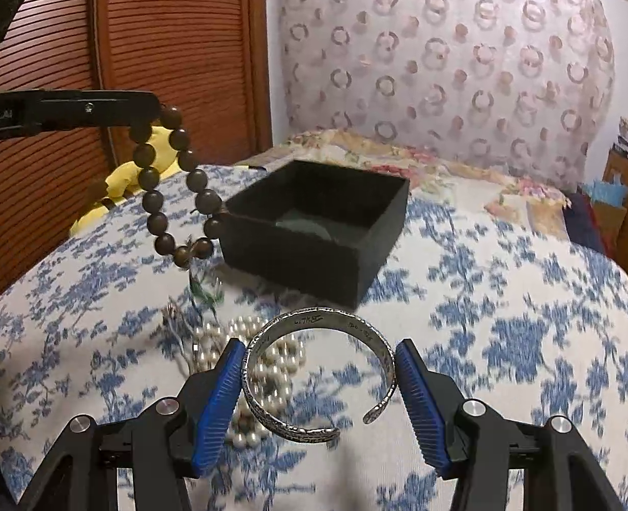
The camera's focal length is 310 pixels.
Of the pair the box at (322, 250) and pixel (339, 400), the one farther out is the box at (322, 250).
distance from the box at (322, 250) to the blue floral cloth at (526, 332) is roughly 168 millimeters
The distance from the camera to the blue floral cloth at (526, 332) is 194 millimeters.
